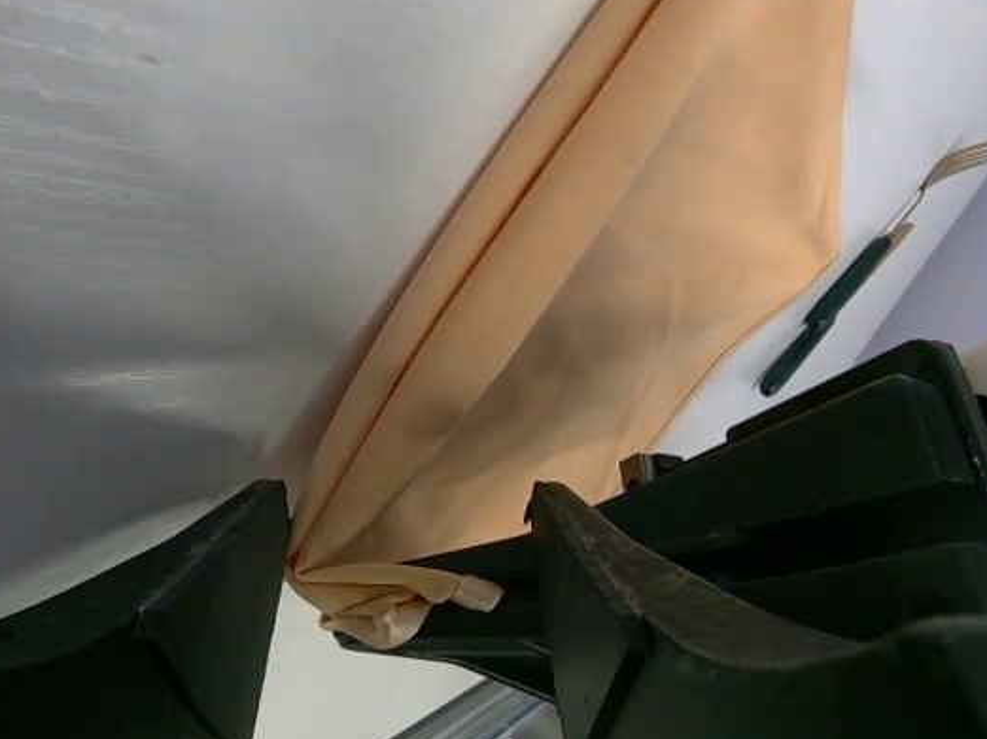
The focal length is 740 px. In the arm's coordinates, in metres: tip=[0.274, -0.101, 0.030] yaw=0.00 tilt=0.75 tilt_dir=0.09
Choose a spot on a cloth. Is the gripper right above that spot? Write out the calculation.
Cloth: pixel (653, 210)
Going straight down, the gripper lands at: (347, 437)
Error right in the image ≈ 0.115 m
Error up in the image ≈ 0.003 m
Image right, in the arm's axes = (cos(yaw), sin(yaw)) = (cos(0.00), sin(0.00)) = (1.000, 0.000)
Image up, in the arm's axes = (-sin(yaw), cos(yaw)) = (0.000, 1.000)
Move = error right · image right + error up · image up = 0.115 · (1.000, 0.000) + 0.003 · (0.000, 1.000) = (0.115, 0.003) m
Goal = tip + move = (0.274, -0.101) + (0.115, 0.003) = (0.389, -0.098) m
Distance to move = √(0.115² + 0.003²) = 0.115 m
Lined up (within 0.02 m)? 0.115 ≥ 0.02, so no
